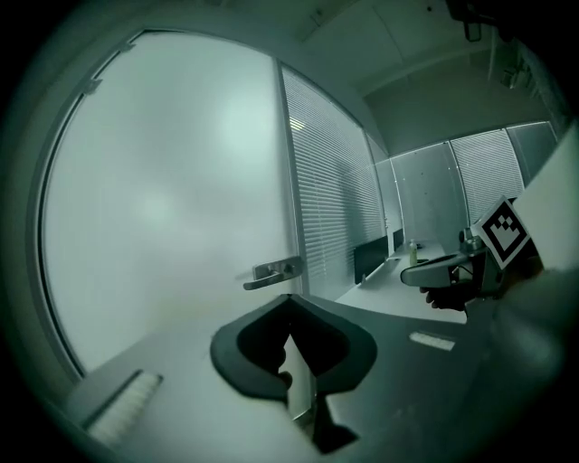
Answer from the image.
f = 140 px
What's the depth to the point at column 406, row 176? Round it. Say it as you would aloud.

one hundred eighty-three centimetres

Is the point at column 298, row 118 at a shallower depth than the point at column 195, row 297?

no

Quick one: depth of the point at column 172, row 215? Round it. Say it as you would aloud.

thirty-one centimetres

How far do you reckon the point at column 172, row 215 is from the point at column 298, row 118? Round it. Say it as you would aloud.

seventy-six centimetres

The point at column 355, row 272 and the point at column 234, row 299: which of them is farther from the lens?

the point at column 355, row 272

